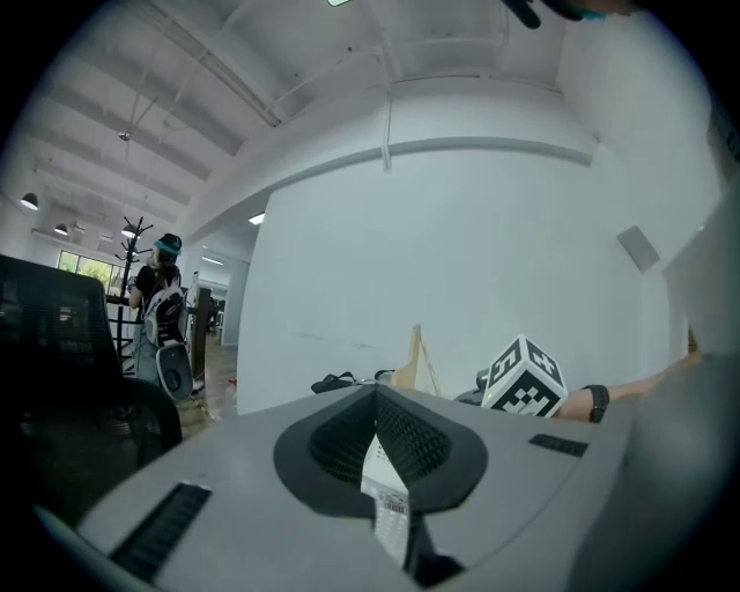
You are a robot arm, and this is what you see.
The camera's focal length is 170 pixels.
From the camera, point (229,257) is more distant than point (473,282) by 2714mm.
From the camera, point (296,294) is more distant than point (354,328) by 151mm.
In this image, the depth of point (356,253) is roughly 826mm.
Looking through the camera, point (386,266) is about 763mm away.
